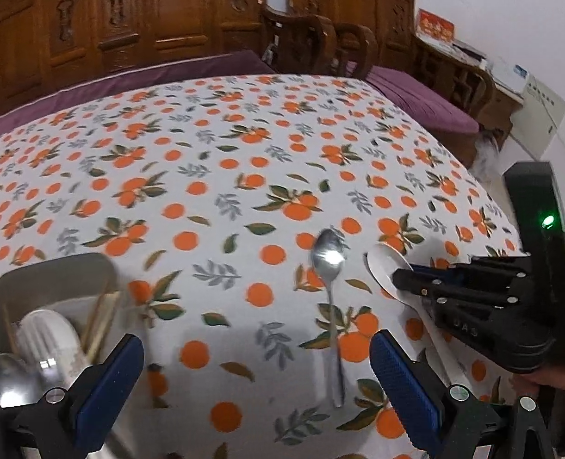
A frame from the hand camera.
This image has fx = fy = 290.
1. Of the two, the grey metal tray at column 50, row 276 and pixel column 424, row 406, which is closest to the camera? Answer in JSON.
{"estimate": "pixel column 424, row 406"}
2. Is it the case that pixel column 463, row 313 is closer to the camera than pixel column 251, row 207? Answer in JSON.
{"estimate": true}
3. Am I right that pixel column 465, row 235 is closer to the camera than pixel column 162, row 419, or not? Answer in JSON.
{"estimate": false}
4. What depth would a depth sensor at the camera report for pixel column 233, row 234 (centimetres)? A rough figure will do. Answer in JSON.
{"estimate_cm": 25}
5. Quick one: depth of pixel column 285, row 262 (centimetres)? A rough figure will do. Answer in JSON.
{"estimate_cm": 24}
